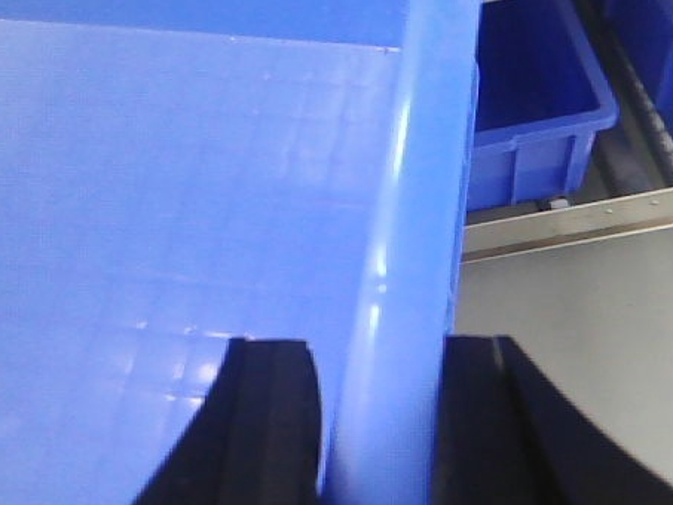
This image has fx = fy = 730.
**Tell me the distance from the viewpoint to pixel 288,367. I need it in centimetres. Number only.**
10.3

**Tell me the distance from the viewpoint to pixel 666,392. I need it in centimetres. Number only.**
96.8

**Tell me the distance from the viewpoint to pixel 49,474. I need it in centimetres. Number only.**
29.2

**Tell me the distance from the viewpoint to pixel 644,79. I need it in centimetres. Number only.**
97.7

**Tell me the distance from the viewpoint to pixel 603,473. I need it in centimetres. Number only.**
7.9

**Tell me the distance from the viewpoint to pixel 115,83. I need it in centimetres. Number only.**
31.7

**Estimate depth: pixel 516,171. I need it in centimetres. Number only.**
91.9

